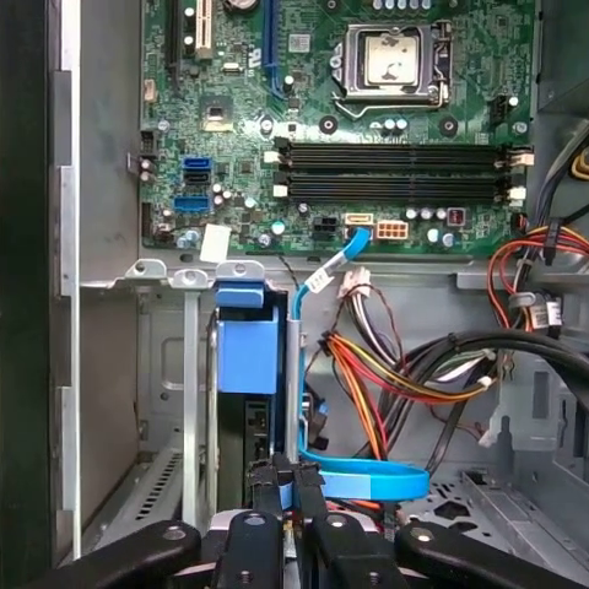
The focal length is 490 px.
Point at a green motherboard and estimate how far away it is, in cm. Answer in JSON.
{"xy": [306, 122], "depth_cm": 31.4}
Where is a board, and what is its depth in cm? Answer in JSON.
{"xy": [491, 31], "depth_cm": 30.6}
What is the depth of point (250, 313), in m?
0.18
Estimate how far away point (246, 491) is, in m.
0.18
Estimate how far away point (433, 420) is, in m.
0.33
